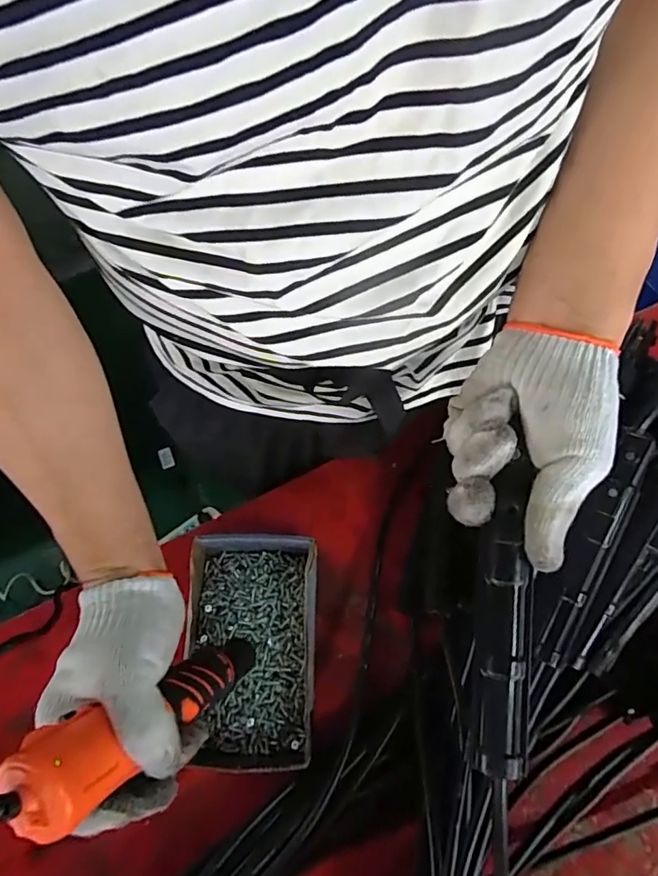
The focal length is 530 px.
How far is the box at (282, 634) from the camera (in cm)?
52.0
